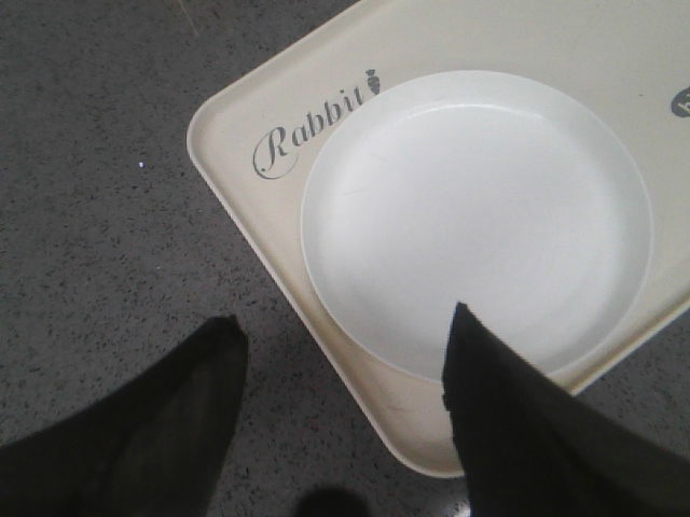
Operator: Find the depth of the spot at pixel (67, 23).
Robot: The spot at pixel (67, 23) appears at a camera distance of 393 millimetres.
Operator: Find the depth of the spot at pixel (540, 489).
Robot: The spot at pixel (540, 489) appears at a camera distance of 77 millimetres.
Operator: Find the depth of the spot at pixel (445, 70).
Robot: The spot at pixel (445, 70) appears at a camera distance of 337 millimetres.
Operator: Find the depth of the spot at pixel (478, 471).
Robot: The spot at pixel (478, 471) appears at a camera distance of 100 millimetres.
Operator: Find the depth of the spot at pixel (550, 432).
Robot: The spot at pixel (550, 432) appears at a camera distance of 75 millimetres.
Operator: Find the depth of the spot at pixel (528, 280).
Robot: The spot at pixel (528, 280) appears at a camera distance of 285 millimetres.
